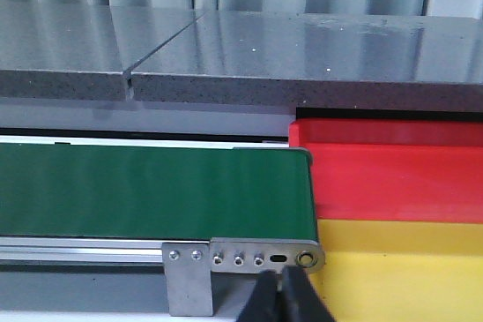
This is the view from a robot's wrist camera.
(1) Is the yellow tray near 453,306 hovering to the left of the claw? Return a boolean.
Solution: False
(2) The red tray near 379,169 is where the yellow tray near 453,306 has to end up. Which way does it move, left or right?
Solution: Left.
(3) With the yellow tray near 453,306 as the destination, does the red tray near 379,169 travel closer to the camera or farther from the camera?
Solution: Closer.
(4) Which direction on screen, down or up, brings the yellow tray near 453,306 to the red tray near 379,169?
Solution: Up.
